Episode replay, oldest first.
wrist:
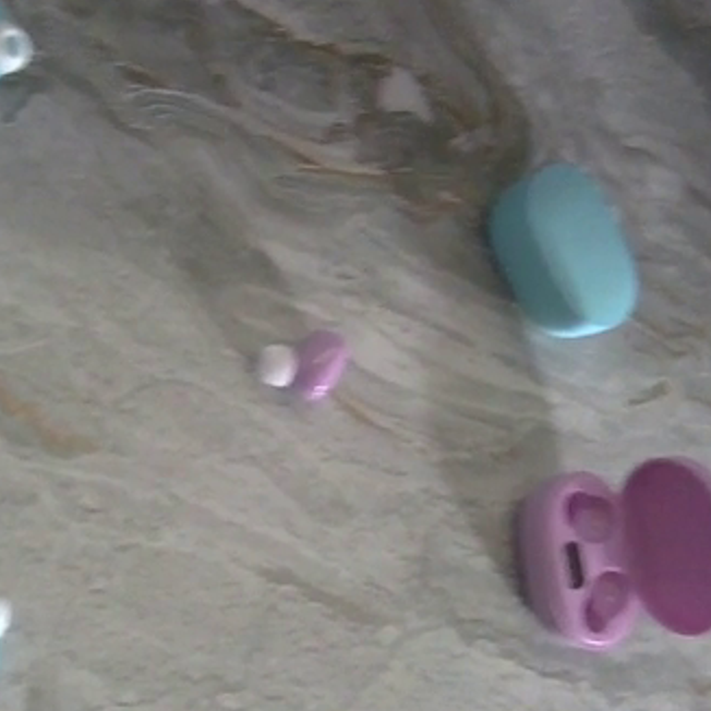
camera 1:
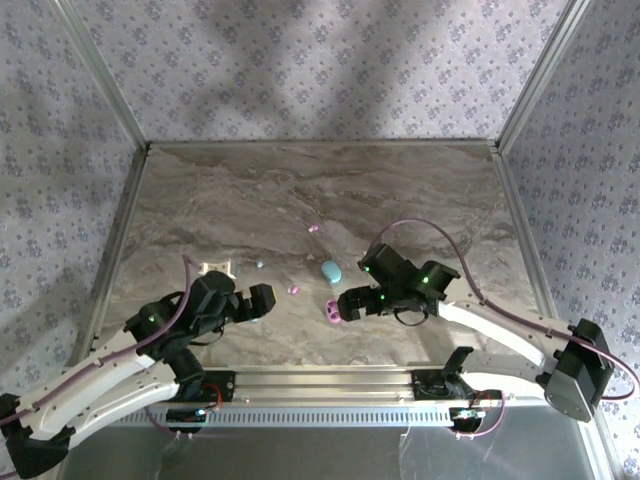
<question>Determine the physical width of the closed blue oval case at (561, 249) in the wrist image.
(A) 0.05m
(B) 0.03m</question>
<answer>A</answer>
